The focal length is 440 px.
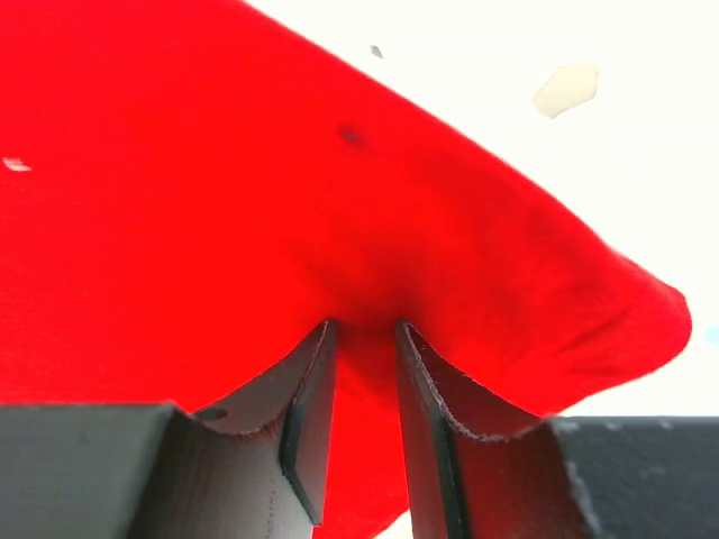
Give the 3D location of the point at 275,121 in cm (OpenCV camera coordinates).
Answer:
(-2.4, -3.9, 11.2)

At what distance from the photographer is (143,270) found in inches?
5.33

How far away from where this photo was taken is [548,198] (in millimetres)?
121

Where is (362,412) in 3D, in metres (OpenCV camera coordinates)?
(-0.002, 0.051, 0.165)

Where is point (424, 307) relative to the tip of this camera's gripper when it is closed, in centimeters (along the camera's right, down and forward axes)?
(1.9, -0.8, -0.9)

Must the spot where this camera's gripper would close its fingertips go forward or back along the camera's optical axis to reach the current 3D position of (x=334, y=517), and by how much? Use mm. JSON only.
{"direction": "forward", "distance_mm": 47}

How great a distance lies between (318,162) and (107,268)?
0.075 metres

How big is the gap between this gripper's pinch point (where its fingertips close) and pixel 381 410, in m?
0.036

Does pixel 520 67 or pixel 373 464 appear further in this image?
pixel 373 464

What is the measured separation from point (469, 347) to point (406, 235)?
0.047 metres

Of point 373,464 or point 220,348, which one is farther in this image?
point 373,464

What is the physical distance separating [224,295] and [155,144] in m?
0.049

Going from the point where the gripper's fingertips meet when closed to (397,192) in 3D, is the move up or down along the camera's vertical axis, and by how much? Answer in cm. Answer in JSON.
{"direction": "up", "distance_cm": 4.1}

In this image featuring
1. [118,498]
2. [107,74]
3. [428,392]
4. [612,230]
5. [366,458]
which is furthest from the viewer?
[366,458]

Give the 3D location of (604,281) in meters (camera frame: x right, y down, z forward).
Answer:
(0.071, 0.001, 0.132)

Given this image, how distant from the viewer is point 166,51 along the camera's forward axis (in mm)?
103

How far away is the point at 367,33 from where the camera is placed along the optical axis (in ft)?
0.341

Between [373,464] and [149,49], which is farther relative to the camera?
[373,464]

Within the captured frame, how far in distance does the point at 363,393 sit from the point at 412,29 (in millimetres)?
116

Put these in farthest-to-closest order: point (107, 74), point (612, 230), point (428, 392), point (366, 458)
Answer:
point (366, 458) > point (612, 230) > point (107, 74) > point (428, 392)

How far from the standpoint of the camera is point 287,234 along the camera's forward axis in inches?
5.08

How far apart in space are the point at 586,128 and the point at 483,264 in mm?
46

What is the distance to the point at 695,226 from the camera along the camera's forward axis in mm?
132

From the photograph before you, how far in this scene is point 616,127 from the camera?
119mm

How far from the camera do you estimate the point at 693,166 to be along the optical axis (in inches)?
4.91

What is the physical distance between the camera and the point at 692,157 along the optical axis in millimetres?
123

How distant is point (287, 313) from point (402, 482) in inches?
3.74
